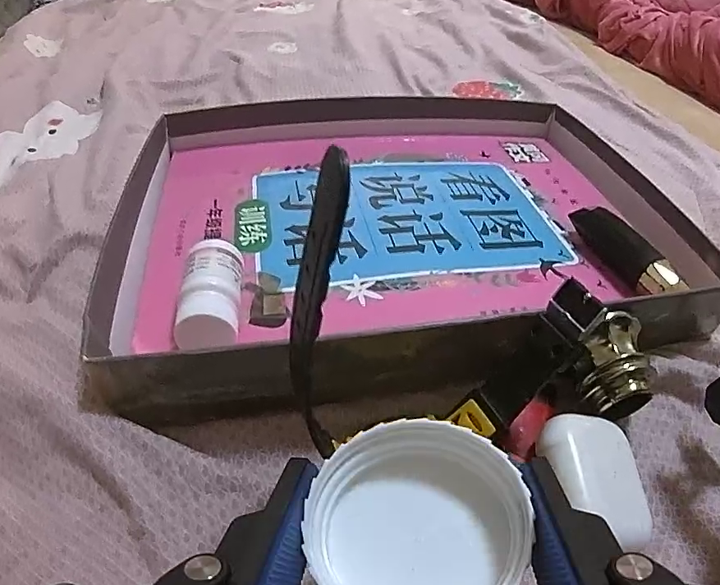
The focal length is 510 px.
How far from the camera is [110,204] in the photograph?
0.282 m

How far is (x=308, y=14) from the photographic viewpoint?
2.097ft

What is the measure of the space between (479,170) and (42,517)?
315 mm

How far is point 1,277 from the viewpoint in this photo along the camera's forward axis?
0.783 feet

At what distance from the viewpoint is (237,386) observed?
17.4 cm

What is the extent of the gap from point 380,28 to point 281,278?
1.649ft

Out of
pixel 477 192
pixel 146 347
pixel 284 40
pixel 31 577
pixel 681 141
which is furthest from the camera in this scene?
pixel 284 40

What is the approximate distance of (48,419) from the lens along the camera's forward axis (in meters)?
0.162

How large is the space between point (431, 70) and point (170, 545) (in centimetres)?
50.1

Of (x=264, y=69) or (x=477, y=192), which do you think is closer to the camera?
(x=477, y=192)

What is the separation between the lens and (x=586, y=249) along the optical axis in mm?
265

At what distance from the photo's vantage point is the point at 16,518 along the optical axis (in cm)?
14.1

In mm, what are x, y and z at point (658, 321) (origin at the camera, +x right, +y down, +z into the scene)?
(137, 11, 203)

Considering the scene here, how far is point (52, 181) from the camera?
307 mm

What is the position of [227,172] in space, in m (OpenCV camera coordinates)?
(-0.086, -0.078, 0.312)

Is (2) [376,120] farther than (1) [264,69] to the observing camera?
No

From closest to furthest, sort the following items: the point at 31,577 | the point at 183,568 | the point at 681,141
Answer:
the point at 183,568, the point at 31,577, the point at 681,141

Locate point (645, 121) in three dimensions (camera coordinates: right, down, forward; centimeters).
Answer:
(29.7, -19.1, 45.3)

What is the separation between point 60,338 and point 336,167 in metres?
0.182

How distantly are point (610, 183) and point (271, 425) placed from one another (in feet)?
0.890

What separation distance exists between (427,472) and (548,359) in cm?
7.6

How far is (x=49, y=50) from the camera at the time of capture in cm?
54.5

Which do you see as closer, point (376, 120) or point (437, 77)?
point (376, 120)
